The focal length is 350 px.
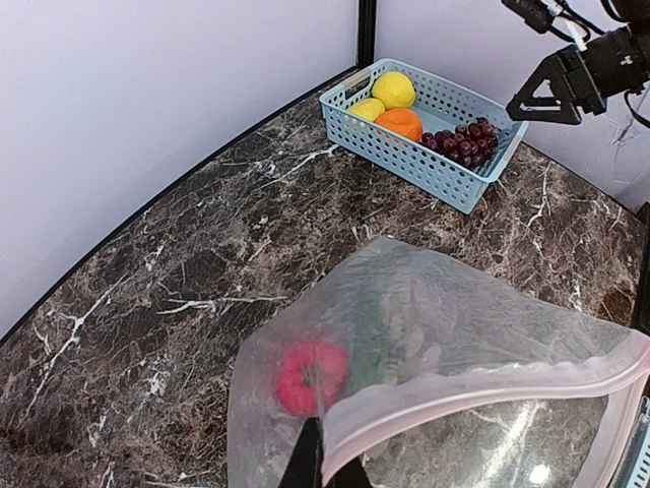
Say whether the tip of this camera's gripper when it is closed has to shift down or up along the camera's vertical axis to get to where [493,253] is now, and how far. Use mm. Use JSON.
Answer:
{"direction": "up", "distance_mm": 43}

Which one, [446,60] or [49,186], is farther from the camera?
[446,60]

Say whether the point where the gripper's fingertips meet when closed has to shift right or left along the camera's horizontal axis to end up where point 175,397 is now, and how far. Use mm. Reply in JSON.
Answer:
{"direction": "left", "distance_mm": 164}

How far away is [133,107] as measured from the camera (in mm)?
432

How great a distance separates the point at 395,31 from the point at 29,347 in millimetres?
926

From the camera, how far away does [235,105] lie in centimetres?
58.2

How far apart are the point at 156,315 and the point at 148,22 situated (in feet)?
1.30

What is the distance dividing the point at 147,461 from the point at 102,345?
0.539 ft

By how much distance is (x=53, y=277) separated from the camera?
45.0cm

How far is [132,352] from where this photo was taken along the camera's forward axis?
0.38 m

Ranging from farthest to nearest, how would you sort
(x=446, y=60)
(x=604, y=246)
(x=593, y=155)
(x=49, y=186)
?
(x=446, y=60)
(x=593, y=155)
(x=604, y=246)
(x=49, y=186)

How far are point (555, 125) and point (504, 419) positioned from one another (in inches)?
22.44

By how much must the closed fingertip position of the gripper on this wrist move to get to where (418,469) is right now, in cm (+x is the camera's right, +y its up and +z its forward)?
(10.3, -17.5, 20.4)

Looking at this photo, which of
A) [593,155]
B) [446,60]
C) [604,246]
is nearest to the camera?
[604,246]

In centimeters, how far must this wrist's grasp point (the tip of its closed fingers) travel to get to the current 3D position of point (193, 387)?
31.9

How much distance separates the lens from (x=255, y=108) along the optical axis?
62.2cm

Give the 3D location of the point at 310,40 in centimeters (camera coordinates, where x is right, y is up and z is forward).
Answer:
(-1.2, 41.3, 62.1)

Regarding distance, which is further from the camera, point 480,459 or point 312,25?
point 312,25

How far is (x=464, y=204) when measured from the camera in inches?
18.18

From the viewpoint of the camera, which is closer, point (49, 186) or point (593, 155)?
point (49, 186)

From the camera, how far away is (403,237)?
1.508 feet

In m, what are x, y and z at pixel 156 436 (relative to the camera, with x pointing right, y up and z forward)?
(-0.179, -0.214, 0.323)

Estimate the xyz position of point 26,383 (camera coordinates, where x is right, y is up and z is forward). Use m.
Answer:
(-0.412, -0.197, 0.348)

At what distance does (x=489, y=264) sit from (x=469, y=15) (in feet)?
1.61

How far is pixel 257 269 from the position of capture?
44.2 cm

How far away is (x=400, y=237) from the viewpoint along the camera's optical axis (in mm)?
460

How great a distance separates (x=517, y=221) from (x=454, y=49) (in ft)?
1.31
